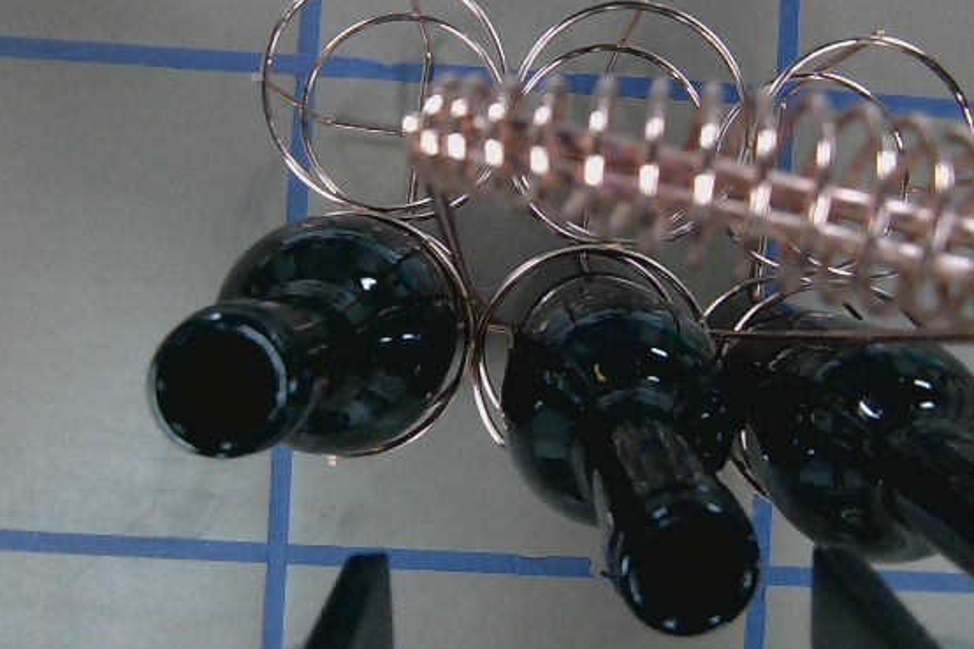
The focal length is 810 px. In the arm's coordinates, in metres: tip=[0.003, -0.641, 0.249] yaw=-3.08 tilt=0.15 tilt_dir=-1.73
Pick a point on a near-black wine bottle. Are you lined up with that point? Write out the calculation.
Near-black wine bottle: at (324, 349)
Going straight down, the gripper lands at: (598, 578)
Gap right in the picture ≈ -0.059 m
Gap up in the picture ≈ 0.045 m
Picture right, in the arm's axes = (cos(yaw), sin(yaw)) = (cos(-3.08), sin(-3.08)) = (-0.998, -0.062)
Picture up, in the arm's axes = (-sin(yaw), cos(yaw)) = (0.062, -0.998)
Move = gap right × picture right + gap up × picture up = -0.059 × (-0.998, -0.062) + 0.045 × (0.062, -0.998) = (0.062, -0.041) m
Target = tip + move = (0.003, -0.641) + (0.062, -0.041) = (0.065, -0.682) m
Length of the move = √(0.062² + (-0.041)²) = 0.074 m
Lined up (within 0.02 m)? 0.074 ≥ 0.02, so no
